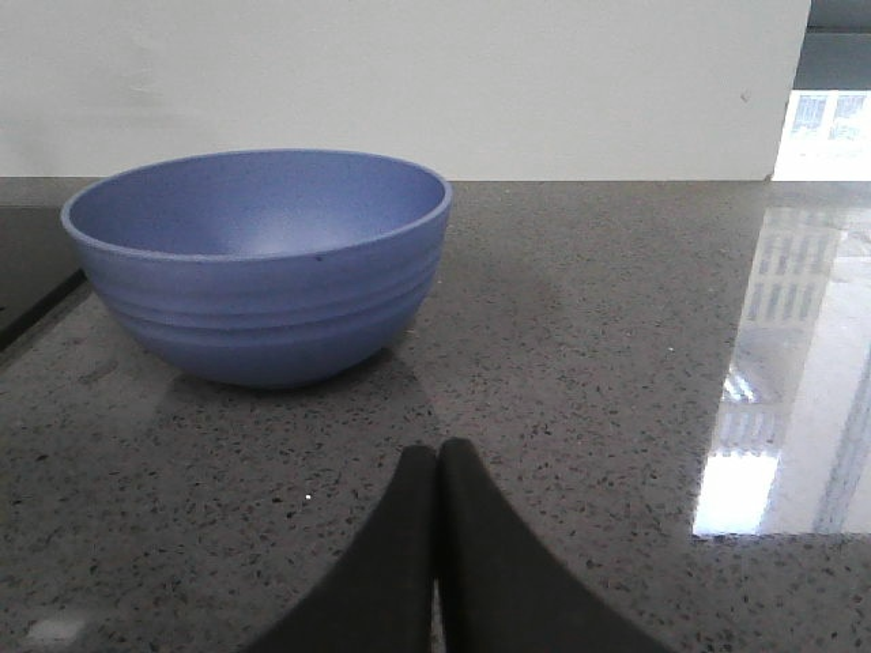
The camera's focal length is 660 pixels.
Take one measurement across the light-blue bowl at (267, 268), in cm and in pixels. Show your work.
Actual size ≈ 12.2 cm
Opposite edges: (83, 268), (434, 268)
Size in the image = 434 − 83 = 351 px
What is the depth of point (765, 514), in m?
0.213
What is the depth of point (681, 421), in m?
0.256
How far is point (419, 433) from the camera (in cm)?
24.7
